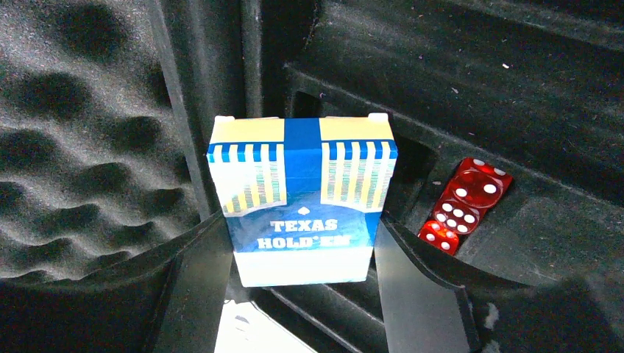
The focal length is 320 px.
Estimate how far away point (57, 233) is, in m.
0.179
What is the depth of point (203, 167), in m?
0.149
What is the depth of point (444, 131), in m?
0.114
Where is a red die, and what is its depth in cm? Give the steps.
Location: (477, 187)
Opposite edges: (449, 183), (489, 208)
Size in pixels = sqrt((489 - 449)^2 + (208 - 183)^2) = 47 px
True size ≈ 1.7 cm
Distance = focal length * true size / size in pixels = 320 * 1.7 / 47 = 11.6 cm
